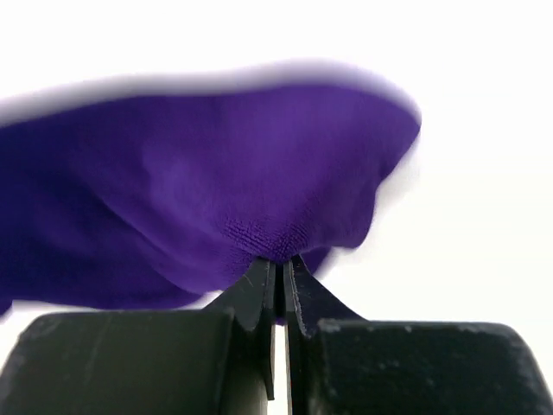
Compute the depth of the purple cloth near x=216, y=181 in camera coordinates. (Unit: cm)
18.9 centimeters
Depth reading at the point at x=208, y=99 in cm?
20.2 centimeters
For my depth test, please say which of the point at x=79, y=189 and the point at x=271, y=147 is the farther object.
the point at x=79, y=189
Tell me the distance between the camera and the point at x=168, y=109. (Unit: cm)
20.4 centimeters
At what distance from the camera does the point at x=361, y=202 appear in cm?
19.6 centimeters
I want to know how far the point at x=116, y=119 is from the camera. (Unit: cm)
20.6 centimeters
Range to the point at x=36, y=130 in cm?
20.2 centimeters
